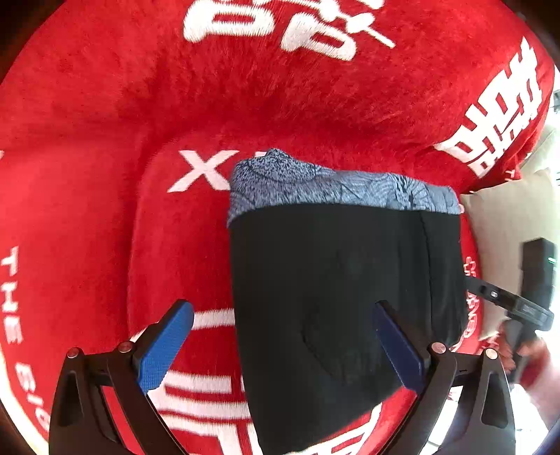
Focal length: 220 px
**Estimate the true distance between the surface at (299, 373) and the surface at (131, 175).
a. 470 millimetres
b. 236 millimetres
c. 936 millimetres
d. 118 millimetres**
b

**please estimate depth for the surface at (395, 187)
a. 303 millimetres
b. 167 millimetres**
b

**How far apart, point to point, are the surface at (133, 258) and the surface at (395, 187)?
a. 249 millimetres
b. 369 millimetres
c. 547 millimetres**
a

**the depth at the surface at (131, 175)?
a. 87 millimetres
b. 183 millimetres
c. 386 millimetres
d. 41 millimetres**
b

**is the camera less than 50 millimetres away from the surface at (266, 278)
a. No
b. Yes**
a

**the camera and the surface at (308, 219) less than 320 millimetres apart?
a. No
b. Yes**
b

